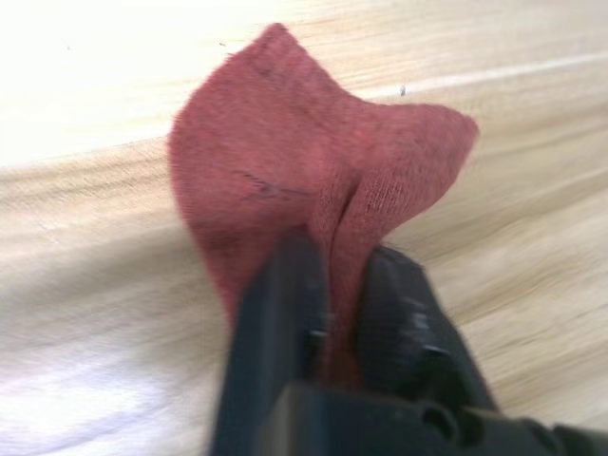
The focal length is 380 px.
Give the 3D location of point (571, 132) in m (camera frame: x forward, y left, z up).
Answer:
(0.137, -0.099, 0.035)

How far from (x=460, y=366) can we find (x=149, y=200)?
0.085m

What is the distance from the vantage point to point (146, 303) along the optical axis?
0.099m

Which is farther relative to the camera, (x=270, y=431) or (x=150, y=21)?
(x=150, y=21)

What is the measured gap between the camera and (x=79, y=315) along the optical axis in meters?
0.094

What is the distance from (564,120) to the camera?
138mm

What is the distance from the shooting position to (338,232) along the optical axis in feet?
0.313

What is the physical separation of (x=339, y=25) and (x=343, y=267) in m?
0.083

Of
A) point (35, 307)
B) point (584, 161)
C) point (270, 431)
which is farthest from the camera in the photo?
point (584, 161)

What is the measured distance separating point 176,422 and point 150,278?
0.122 ft

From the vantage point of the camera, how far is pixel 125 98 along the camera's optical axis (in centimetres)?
10.6

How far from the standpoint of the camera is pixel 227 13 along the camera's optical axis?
0.348 feet

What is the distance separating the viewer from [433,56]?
13.0 cm

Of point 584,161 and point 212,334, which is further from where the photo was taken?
point 584,161

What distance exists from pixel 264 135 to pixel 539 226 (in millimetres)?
98

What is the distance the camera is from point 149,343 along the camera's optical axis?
0.318 feet

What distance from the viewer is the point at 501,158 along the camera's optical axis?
0.424 feet

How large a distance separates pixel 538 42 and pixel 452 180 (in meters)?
0.081

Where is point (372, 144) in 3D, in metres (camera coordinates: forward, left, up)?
(0.101, -0.019, 0.022)

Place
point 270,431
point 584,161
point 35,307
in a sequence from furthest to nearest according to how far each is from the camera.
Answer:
point 584,161, point 35,307, point 270,431

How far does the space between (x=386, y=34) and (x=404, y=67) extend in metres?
0.013

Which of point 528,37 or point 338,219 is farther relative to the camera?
point 528,37

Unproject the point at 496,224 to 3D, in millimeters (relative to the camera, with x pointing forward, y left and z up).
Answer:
(124, -64, 1)
